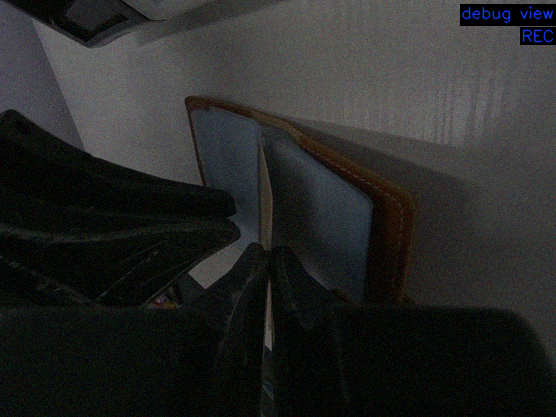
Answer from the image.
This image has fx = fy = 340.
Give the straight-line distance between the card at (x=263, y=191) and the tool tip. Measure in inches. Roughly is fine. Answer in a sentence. I estimate 1 inch.
